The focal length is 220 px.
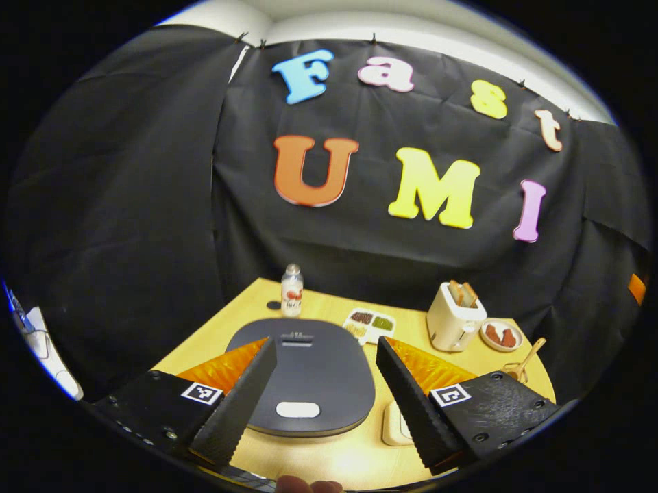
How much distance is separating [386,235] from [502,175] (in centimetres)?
58.8

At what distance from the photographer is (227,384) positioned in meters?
0.075

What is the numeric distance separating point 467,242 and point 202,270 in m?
1.120

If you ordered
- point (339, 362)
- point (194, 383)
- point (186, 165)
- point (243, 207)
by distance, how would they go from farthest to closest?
point (243, 207) → point (186, 165) → point (339, 362) → point (194, 383)

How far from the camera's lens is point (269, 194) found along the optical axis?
2.652 ft

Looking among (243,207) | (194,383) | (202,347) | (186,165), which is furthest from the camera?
(243,207)

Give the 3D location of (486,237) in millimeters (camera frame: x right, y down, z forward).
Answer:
(632, -41, 710)

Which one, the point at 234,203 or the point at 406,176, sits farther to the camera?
the point at 234,203

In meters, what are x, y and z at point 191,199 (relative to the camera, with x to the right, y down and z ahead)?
(-0.533, -0.207, 0.708)

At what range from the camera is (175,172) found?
60.4 centimetres

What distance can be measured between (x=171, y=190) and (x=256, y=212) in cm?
36.0

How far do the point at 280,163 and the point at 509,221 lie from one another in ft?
3.113

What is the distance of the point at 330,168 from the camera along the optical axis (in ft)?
2.505

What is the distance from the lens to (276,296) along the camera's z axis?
0.718m

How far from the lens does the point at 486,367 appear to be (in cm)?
38.2

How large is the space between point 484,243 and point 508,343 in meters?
0.457

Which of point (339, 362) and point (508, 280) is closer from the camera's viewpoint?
point (339, 362)

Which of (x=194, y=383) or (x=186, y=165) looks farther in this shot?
(x=186, y=165)

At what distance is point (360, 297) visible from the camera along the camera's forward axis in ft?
2.740

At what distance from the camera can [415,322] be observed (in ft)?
2.095

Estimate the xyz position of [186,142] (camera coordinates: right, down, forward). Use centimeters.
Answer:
(-53.0, -43.6, 59.4)

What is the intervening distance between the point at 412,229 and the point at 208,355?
2.607 feet

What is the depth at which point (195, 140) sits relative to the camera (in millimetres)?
621
